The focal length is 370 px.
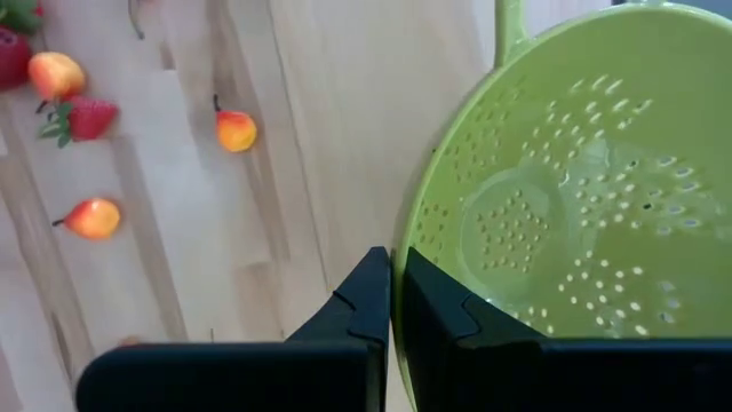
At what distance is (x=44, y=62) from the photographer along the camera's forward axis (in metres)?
0.259

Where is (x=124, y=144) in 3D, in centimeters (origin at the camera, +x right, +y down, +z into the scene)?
(-19.1, -4.8, 29.6)

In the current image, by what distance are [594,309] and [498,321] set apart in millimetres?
125

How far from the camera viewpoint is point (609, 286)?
0.527 feet

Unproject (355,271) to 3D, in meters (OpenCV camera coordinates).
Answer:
(-0.002, 0.016, 0.088)

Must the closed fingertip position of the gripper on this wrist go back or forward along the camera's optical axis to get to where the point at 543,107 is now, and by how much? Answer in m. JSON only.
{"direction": "forward", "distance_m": 0.027}

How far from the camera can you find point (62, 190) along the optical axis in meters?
0.289

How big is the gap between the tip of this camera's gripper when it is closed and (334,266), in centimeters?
9.0

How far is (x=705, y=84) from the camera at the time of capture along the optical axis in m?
0.122

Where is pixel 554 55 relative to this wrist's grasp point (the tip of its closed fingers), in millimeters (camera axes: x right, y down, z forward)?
(48, -64, 5)

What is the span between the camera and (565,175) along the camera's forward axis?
159mm

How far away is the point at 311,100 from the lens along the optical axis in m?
0.184

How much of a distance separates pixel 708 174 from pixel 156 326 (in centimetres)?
36.8

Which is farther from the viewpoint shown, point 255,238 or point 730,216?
point 255,238

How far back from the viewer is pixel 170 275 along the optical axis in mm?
312

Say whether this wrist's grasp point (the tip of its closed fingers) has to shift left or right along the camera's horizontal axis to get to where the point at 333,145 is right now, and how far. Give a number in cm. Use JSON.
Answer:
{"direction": "left", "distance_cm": 2.6}

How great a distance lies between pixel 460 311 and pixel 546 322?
11.4 cm

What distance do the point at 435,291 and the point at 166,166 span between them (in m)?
0.293

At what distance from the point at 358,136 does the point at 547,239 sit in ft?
0.330

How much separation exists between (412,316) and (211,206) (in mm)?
271

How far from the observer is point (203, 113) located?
0.308 meters

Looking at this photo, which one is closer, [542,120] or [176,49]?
[542,120]

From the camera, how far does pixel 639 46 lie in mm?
113

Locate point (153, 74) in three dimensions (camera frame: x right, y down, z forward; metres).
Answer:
(-0.168, -0.104, 0.297)

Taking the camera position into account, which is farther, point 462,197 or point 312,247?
point 312,247
